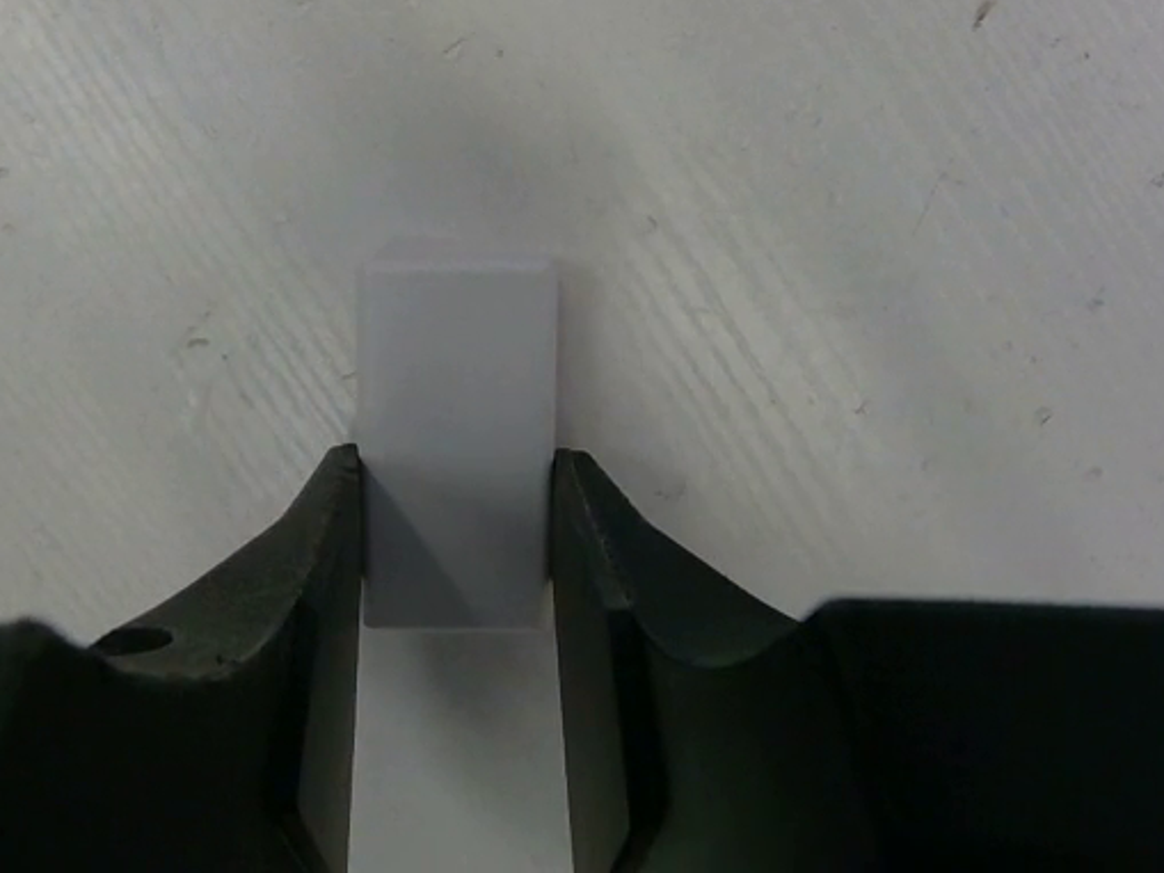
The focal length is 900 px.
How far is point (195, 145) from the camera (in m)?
0.15
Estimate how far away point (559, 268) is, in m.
0.15
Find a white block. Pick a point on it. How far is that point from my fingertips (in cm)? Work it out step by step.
Where the fingertips would meet: at (467, 447), depth ≈ 14.9 cm
White block: at (460, 325), depth ≈ 13.6 cm
Forward = object depth - fingertip depth = 13.6 - 14.9 = -1.3 cm
Right of the fingertips ≈ -0.1 cm
Down from the fingertips ≈ -2.0 cm
Distance = sqrt(forward^2 + right^2 + down^2) = sqrt((-1.3)^2 + (-0.1)^2 + (-2.0)^2) = 2.4 cm
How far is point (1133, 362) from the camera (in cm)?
14.4
